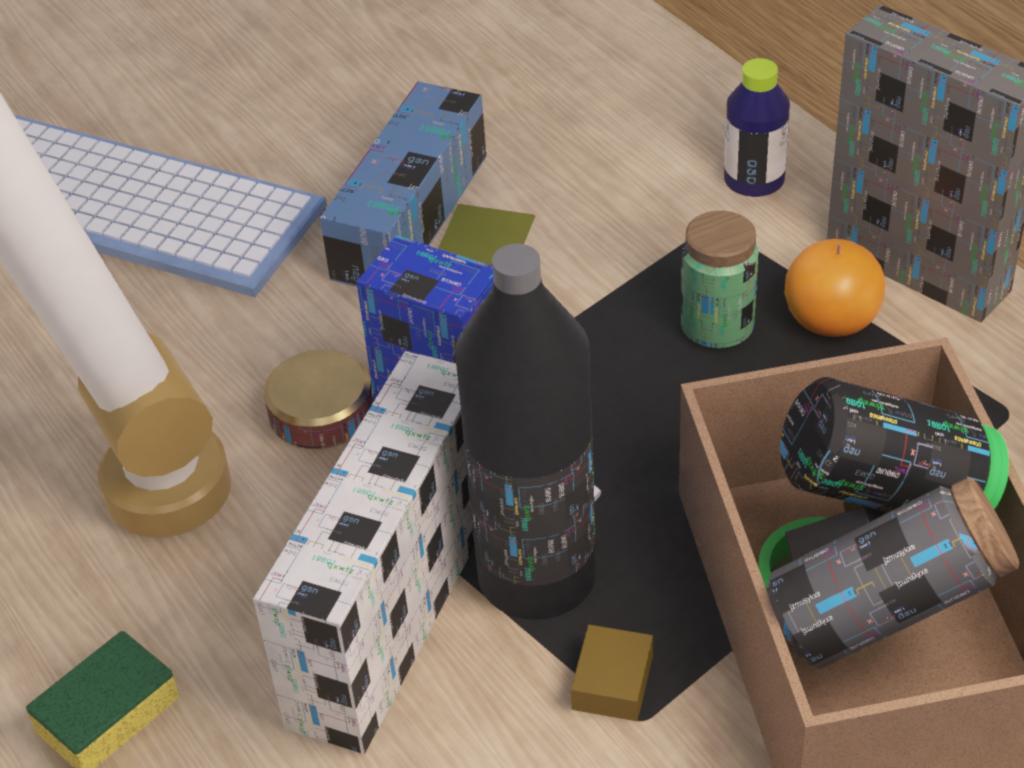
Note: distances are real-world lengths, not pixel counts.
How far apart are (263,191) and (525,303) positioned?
0.579 m

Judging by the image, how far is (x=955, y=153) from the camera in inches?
57.40

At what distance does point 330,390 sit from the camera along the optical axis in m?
1.484

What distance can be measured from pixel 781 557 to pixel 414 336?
0.317 meters

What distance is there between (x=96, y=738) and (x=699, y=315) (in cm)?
57.9

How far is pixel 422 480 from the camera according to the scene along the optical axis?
1262 mm

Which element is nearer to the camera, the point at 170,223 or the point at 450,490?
the point at 450,490

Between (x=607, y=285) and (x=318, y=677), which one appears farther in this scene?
(x=607, y=285)

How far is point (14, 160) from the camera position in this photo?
1173 mm

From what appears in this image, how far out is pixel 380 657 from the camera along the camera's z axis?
1.268 m

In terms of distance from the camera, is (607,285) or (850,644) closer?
(850,644)

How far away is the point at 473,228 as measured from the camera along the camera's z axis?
166.1 cm

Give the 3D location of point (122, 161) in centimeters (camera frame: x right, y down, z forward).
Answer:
(-36.0, -20.6, 173.3)

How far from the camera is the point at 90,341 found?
1.293 meters

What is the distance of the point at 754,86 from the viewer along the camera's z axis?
1604 mm

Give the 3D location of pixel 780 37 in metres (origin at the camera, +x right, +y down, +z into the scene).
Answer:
(0.434, -0.561, 3.033)

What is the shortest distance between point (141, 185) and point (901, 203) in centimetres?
67.8
